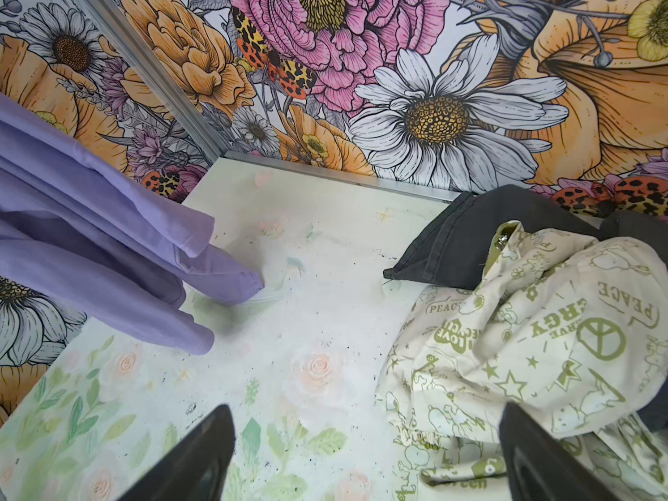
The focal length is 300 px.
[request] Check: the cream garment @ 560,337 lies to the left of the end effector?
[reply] nope
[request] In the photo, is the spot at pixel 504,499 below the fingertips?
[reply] yep
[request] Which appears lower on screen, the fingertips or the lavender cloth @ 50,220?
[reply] the fingertips
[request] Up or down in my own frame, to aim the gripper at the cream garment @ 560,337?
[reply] down
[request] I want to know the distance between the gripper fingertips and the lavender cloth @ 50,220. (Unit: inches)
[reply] ~17.5 inches
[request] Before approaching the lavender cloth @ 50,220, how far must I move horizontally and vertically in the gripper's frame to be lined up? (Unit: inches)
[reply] 14.0 inches to the left and 1.5 inches down
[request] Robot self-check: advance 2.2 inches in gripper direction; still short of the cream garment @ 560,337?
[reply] yep
